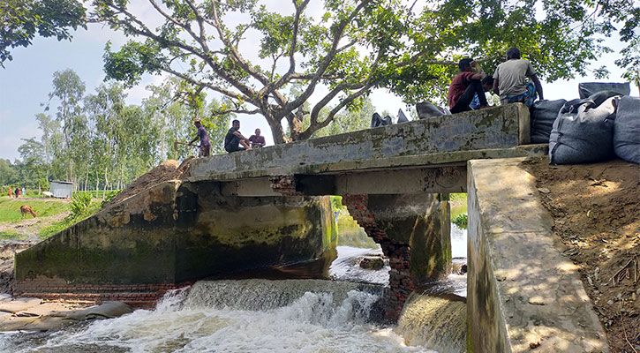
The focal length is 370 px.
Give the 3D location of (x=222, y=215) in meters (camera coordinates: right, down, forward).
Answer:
(-2.66, 1.07, 9.98)

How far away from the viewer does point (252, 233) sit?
10.5m

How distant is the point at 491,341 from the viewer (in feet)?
7.54

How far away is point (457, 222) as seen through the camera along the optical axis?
1805 cm

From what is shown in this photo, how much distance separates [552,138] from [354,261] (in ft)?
25.2

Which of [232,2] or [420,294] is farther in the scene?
[232,2]

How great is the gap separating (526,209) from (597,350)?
1271 millimetres

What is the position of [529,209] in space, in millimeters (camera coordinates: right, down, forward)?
(1601, 253, 2814)

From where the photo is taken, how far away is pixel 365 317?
6.56 metres

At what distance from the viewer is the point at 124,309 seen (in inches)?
334

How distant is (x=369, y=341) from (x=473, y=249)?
132 inches

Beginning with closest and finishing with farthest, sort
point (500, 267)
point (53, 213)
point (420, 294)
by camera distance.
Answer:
point (500, 267) < point (420, 294) < point (53, 213)

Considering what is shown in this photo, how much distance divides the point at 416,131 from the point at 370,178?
5.83 feet

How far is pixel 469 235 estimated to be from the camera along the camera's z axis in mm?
3578

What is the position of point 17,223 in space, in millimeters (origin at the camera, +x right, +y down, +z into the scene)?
(-18673, 2913, 22688)

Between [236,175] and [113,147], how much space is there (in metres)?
27.9

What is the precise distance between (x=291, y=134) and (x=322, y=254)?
5332 millimetres

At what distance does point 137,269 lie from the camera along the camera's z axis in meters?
9.11

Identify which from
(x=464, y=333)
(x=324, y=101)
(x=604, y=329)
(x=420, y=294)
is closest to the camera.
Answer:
(x=604, y=329)

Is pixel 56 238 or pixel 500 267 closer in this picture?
pixel 500 267

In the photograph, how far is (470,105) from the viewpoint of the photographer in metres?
5.36

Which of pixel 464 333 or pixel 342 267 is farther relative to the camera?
pixel 342 267

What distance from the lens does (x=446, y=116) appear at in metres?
4.61
